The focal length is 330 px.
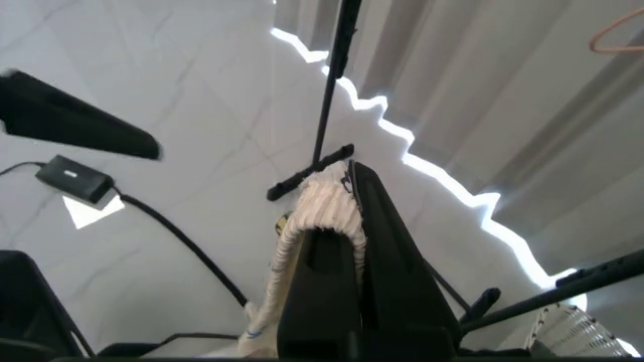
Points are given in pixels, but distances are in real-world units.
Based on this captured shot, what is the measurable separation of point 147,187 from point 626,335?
66.18 inches

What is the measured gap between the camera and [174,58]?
1.490 metres

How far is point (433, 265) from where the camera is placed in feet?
3.693

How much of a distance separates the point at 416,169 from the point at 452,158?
0.145 meters

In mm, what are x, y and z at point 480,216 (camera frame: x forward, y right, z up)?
(1238, 615, -141)

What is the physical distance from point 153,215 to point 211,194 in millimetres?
198

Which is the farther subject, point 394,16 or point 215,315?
point 394,16

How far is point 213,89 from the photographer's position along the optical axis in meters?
1.422

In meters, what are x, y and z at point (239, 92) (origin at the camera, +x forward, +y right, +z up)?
(1.437, -0.350, 0.388)

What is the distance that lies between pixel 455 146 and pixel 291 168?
25.06 inches

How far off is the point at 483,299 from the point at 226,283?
0.830 m

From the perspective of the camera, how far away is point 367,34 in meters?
1.310

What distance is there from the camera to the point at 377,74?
1.381m

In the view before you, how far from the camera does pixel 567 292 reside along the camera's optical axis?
61.4cm

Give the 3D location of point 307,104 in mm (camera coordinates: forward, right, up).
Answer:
(1442, -53, 336)

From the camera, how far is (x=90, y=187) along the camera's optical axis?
1.045 metres

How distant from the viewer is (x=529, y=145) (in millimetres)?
1018

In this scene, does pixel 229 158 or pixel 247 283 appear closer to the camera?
pixel 247 283

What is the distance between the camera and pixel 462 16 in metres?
1.001

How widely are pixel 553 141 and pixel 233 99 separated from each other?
3.885 ft

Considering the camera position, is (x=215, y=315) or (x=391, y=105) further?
(x=391, y=105)
